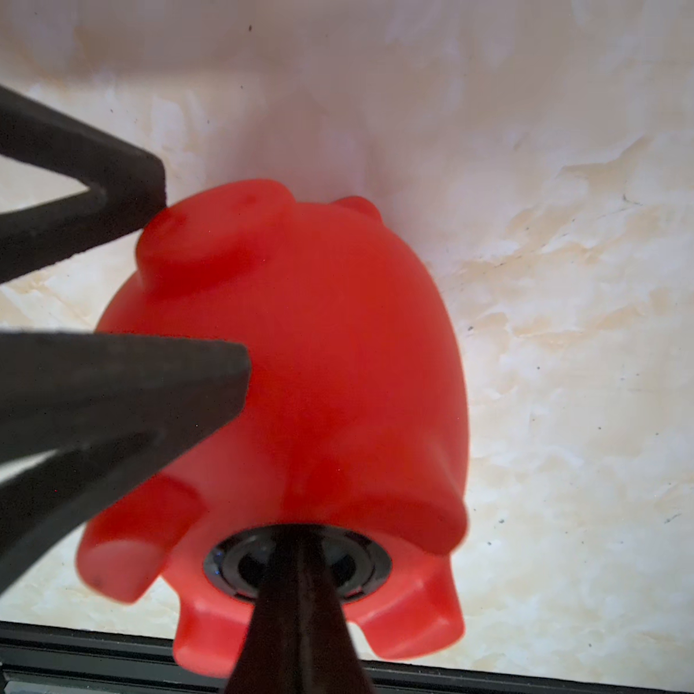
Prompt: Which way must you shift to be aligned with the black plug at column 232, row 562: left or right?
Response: left

